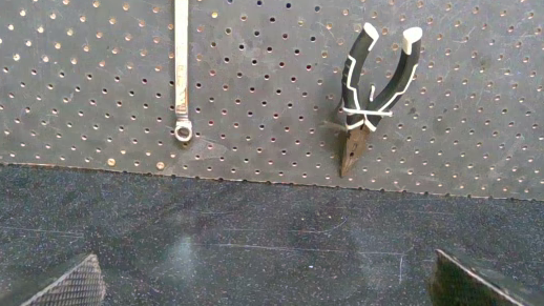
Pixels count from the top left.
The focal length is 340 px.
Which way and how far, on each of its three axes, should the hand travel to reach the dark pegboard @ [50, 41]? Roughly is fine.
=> left: 20 cm / up: 2 cm / forward: 24 cm
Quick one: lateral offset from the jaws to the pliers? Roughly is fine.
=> right: 8 cm
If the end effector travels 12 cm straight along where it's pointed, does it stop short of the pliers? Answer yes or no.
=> yes
